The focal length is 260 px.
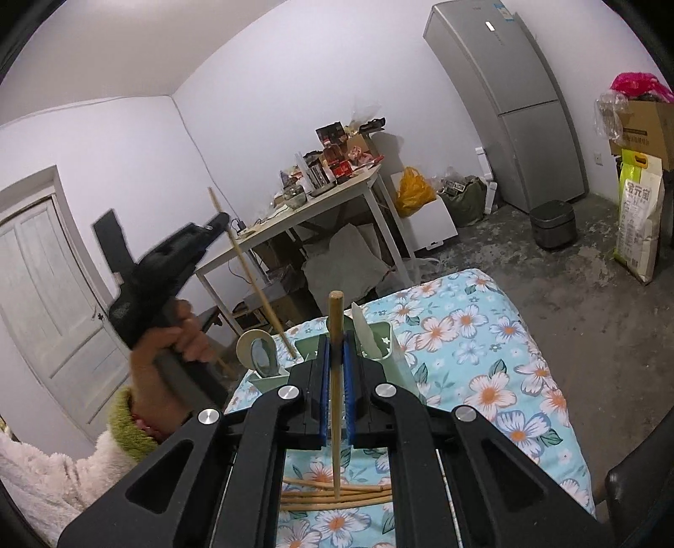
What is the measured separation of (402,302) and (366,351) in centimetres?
27.9

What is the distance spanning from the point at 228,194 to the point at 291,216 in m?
1.839

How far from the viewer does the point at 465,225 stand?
1812mm

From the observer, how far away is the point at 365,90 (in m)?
1.753

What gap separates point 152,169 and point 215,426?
2.589 m

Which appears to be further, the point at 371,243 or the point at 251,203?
the point at 251,203

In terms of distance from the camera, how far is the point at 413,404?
7.2 centimetres

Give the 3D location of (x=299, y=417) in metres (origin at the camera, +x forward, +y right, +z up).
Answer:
(0.075, -0.011, -0.045)

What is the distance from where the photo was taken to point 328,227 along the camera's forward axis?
210.1 centimetres

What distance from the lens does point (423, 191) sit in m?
1.772

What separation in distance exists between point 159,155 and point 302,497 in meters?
2.747

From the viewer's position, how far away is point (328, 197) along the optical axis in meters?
1.002

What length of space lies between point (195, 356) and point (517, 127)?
1.909 meters

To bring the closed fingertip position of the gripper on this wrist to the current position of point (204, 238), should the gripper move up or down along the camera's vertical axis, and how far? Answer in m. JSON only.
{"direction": "up", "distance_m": 0.077}

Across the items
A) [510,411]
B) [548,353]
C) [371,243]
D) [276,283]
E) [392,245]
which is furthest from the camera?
[371,243]

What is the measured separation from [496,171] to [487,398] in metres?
2.091

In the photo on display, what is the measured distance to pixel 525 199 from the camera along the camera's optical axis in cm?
139.0

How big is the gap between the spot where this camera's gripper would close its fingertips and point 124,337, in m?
0.164

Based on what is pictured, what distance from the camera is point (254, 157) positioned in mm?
2257

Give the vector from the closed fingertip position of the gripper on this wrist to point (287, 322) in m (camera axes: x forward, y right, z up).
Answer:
(1.474, -0.295, -0.240)

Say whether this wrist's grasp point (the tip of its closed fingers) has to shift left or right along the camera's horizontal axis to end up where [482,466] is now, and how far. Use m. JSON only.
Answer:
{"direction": "right", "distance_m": 0.036}

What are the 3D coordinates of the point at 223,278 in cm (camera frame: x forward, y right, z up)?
(223.1, -100.6, 0.0)

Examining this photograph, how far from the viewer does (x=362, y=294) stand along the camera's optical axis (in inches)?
65.56

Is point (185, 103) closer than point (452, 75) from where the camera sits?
No

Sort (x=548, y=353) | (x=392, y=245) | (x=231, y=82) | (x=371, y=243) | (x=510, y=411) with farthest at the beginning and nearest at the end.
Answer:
1. (x=231, y=82)
2. (x=371, y=243)
3. (x=392, y=245)
4. (x=548, y=353)
5. (x=510, y=411)

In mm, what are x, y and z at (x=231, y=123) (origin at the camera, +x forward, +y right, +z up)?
(2130, -1026, 1562)

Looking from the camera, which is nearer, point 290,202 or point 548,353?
point 548,353
